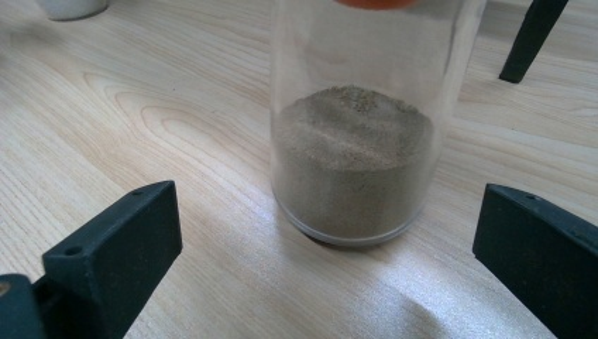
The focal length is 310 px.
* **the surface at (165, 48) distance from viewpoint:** 0.354 m.
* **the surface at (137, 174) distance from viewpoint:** 0.224 m.
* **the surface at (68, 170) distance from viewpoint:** 0.229 m.
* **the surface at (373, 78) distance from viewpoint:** 0.111 m.
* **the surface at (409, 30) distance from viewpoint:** 0.100 m.
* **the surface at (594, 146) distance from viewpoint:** 0.225 m.
